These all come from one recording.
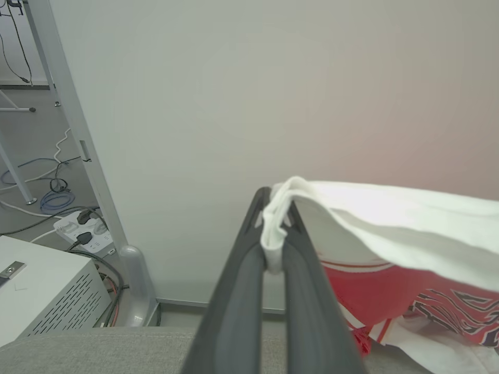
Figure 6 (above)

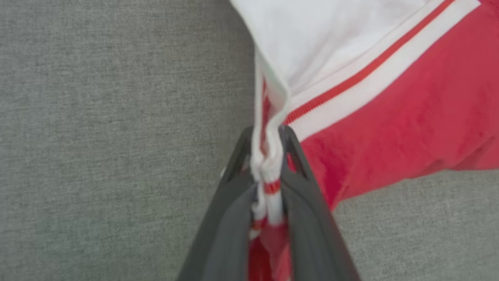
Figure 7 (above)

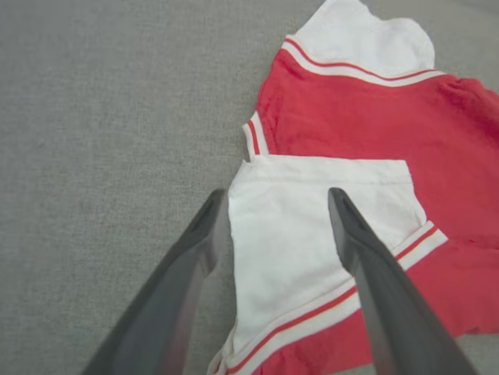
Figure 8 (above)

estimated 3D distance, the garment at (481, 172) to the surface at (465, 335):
0.128 metres
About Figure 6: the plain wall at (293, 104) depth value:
0.277 metres
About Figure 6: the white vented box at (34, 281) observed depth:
0.506 metres
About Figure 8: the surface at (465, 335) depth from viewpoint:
0.171 metres
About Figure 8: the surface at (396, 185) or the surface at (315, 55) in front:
The surface at (396, 185)
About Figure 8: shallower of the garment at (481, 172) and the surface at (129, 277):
The surface at (129, 277)
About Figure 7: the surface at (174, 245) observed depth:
0.133 metres
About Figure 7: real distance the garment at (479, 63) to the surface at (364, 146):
0.084 metres
